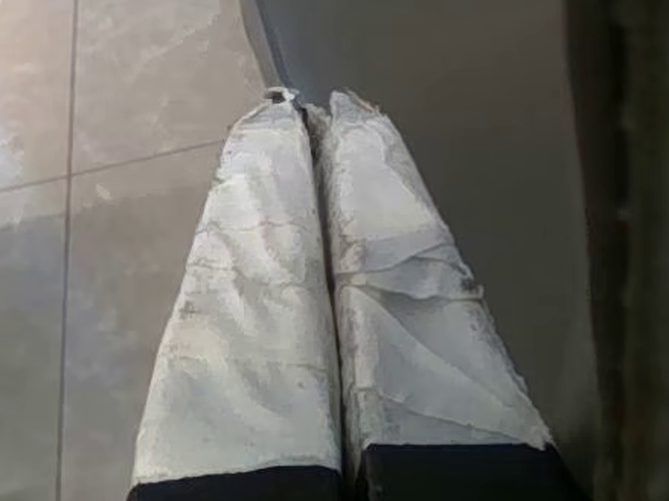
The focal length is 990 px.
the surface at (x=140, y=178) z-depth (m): 1.26
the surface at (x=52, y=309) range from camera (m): 1.11
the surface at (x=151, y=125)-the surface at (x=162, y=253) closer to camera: surface at (x=162, y=253)
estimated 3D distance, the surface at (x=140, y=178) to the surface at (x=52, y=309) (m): 0.23
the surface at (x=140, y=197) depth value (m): 1.23
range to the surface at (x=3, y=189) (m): 1.28
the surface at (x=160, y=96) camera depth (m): 1.37
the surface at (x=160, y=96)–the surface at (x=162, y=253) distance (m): 0.32
